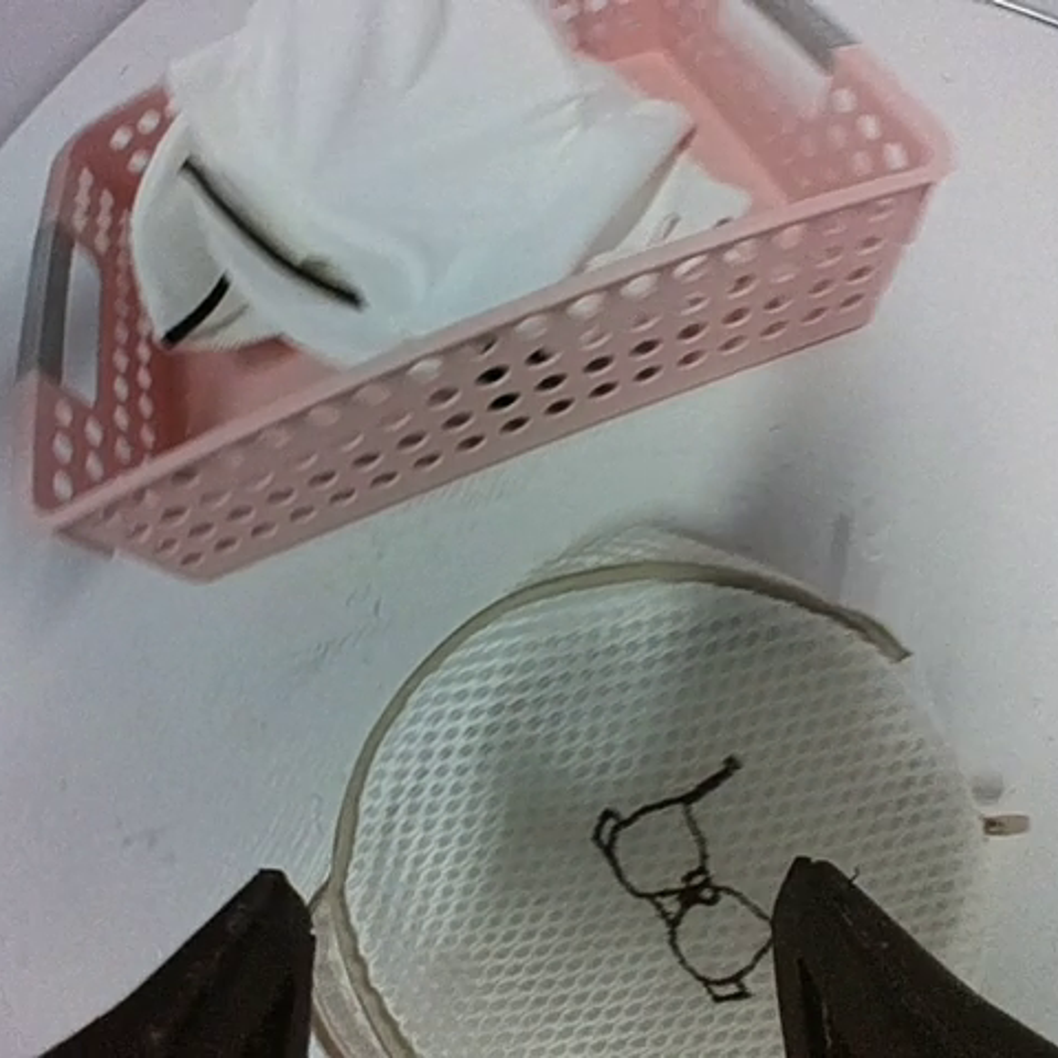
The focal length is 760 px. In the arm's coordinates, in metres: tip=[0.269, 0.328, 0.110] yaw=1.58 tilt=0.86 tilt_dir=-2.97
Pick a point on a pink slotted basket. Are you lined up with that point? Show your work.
Pink slotted basket: pixel (201, 463)
Going straight down, the gripper lands at: (606, 873)
Offset right in the image ≈ -0.101 m
Offset up in the image ≈ 0.101 m
Image right, in the arm's axes = (cos(yaw), sin(yaw)) = (cos(1.58), sin(1.58)) = (-0.009, 1.000)
Image up, in the arm's axes = (-sin(yaw), cos(yaw)) = (-1.000, -0.009)
Move = offset right · image right + offset up · image up = -0.101 · (-0.009, 1.000) + 0.101 · (-1.000, -0.009) = (-0.100, -0.102) m
Goal = tip + move = (0.269, 0.328) + (-0.100, -0.102) = (0.169, 0.226) m
Length of the move = √((-0.100)² + (-0.102)²) = 0.143 m
Lined up (within 0.02 m)? 0.143 ≥ 0.02, so no
